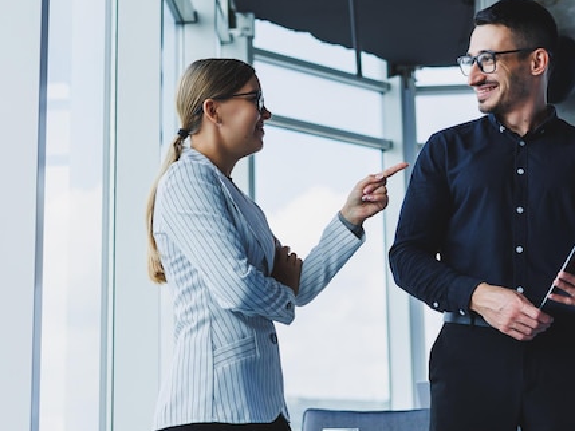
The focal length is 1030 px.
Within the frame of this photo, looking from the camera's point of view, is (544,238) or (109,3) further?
(109,3)

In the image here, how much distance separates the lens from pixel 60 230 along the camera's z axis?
3.28 meters

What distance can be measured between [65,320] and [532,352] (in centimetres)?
176

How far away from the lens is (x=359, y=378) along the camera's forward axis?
8.28 meters

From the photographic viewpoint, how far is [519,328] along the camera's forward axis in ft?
6.72

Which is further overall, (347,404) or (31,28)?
(347,404)

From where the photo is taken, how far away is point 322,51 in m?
8.48

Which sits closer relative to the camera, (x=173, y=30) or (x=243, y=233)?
(x=243, y=233)

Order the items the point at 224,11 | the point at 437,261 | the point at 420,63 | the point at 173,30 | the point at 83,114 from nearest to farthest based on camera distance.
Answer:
the point at 437,261 → the point at 83,114 → the point at 173,30 → the point at 224,11 → the point at 420,63

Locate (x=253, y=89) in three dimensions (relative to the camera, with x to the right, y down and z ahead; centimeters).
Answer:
(-7, -26, 214)

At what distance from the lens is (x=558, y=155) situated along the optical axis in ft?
7.65

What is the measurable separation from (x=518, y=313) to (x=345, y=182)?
639 cm

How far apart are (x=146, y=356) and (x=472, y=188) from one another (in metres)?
2.46

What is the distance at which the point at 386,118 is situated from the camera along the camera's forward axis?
8.91m

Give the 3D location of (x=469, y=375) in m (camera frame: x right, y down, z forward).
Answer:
(0.37, 0.33, 2.12)

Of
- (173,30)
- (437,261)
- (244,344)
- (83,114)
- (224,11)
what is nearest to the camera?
(244,344)

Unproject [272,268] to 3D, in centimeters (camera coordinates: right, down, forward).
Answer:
(-3, 11, 209)

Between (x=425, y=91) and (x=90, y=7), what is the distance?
5525 mm

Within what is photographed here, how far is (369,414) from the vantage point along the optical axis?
435 centimetres

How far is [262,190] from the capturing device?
778cm

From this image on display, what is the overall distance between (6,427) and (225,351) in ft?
2.94

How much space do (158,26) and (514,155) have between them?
2531mm

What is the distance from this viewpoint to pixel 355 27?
796 centimetres
